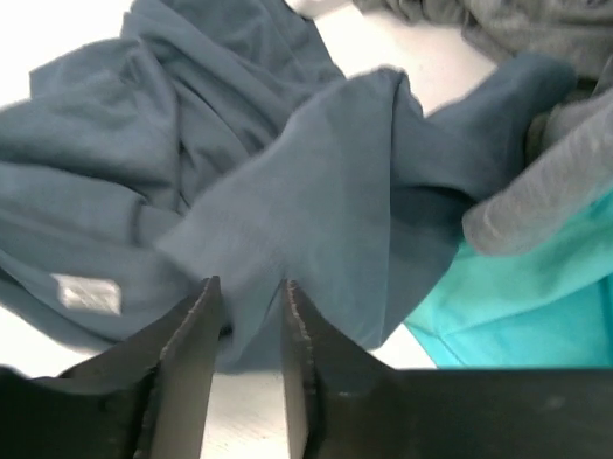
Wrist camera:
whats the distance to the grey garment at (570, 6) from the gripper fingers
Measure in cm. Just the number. 33.0
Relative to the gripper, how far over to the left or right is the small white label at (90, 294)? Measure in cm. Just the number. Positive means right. -7.9
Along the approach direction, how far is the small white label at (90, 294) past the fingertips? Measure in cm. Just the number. 3.5
